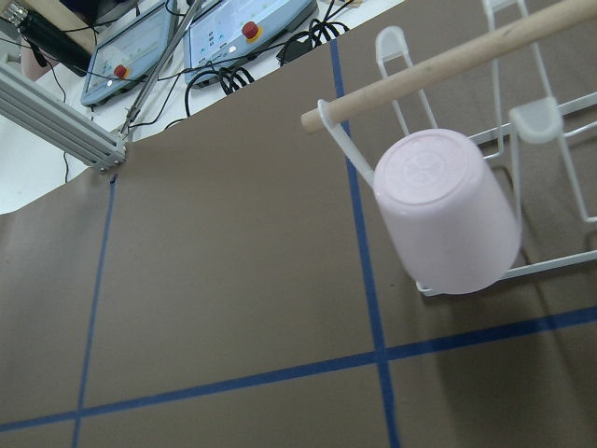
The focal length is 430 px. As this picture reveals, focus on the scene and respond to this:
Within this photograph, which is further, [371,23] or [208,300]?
[371,23]

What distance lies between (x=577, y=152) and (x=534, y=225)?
0.07 meters

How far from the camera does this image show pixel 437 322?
13.69 inches

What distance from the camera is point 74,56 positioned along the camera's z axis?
1185mm

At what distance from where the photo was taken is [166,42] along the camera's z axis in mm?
969

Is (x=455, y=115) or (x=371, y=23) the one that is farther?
(x=371, y=23)

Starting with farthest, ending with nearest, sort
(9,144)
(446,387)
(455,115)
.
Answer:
(9,144)
(455,115)
(446,387)

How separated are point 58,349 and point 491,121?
23.96 inches

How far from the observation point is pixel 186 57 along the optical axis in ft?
2.94

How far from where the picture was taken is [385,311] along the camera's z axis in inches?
14.73

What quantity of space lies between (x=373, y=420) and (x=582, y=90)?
325 millimetres

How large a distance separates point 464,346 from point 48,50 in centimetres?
127.3

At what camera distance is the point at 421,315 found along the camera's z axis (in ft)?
1.17

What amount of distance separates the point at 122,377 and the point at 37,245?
36.8cm

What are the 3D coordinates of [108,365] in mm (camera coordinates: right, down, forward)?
(-235, 175, 529)

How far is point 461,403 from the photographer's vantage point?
0.32 meters

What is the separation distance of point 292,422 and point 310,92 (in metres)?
0.37

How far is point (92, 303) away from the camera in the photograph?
596mm

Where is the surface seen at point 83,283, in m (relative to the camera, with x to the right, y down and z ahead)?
(-0.314, 0.088, 0.626)

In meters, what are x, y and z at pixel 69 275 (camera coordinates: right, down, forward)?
(-0.349, 0.081, 0.653)

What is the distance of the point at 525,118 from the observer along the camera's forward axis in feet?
0.69

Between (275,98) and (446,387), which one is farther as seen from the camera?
(275,98)

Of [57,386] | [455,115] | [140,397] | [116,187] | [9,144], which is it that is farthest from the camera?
[9,144]
